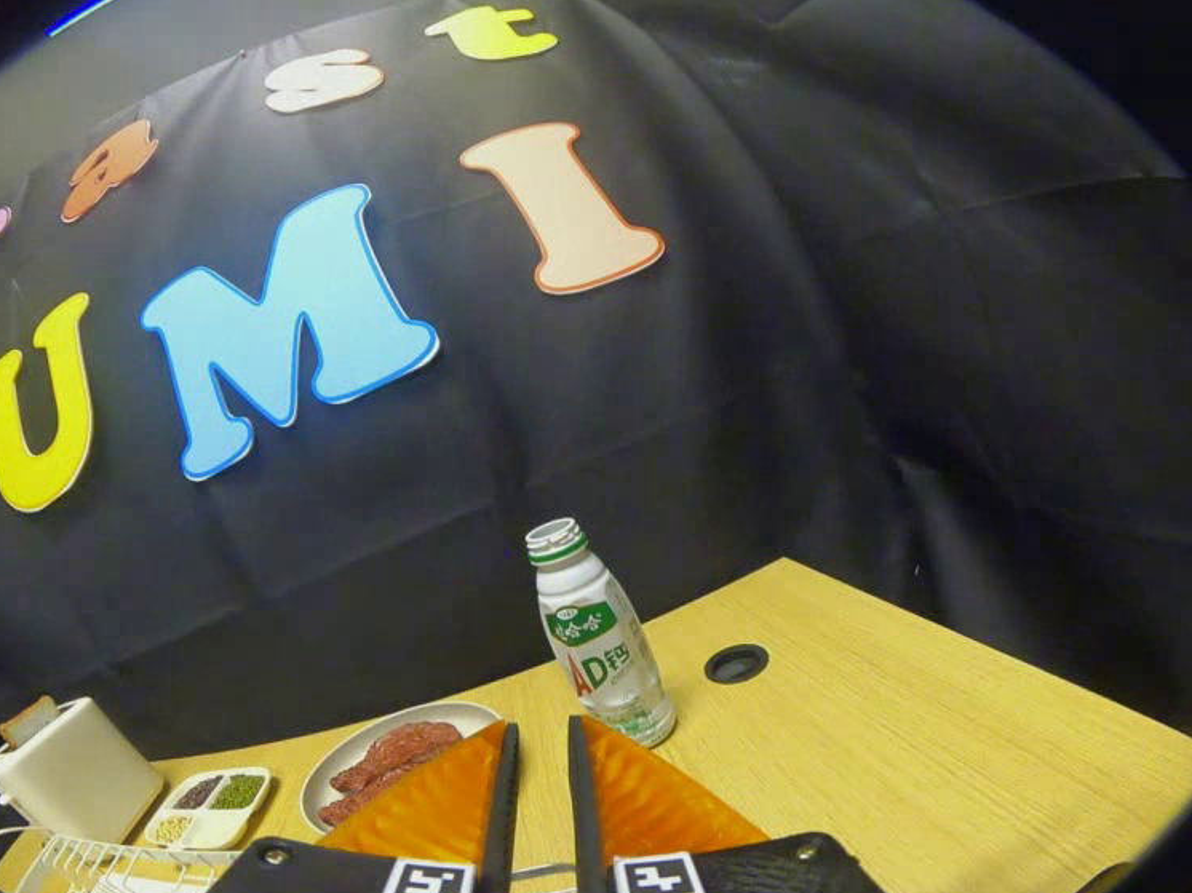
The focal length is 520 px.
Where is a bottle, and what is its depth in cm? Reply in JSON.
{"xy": [601, 635], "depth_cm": 33.1}
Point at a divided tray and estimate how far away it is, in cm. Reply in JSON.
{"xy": [211, 807], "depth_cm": 37.9}
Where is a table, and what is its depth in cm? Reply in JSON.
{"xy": [913, 767], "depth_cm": 21.5}
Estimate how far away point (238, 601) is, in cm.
55.3
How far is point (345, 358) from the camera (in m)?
0.531
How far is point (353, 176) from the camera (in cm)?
49.8
